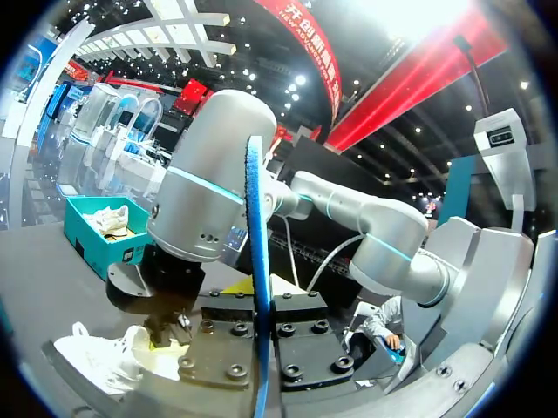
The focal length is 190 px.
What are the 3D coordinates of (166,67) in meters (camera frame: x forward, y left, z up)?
(4.418, 3.927, 5.203)

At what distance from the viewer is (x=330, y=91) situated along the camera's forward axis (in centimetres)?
340.3

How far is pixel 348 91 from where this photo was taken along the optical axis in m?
3.665

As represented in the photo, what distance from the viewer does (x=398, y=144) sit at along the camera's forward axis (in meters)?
4.347

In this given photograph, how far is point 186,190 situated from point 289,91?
5547 millimetres

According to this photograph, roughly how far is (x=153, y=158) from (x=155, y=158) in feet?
0.309

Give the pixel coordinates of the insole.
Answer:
[255,262]

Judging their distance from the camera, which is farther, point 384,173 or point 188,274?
point 384,173

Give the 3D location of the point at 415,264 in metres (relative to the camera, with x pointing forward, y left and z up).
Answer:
(0.276, -0.286, -0.112)

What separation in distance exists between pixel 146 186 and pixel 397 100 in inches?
222.07

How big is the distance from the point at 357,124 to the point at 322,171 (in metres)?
2.564

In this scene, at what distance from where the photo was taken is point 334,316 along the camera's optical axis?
7.385 feet

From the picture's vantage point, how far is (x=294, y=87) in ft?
14.093

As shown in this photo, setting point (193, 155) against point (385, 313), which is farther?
point (385, 313)

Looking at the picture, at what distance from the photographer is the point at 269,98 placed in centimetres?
527.0

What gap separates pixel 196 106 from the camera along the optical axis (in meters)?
5.154

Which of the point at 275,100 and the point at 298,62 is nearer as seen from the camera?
the point at 298,62

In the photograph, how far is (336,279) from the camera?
240.3cm
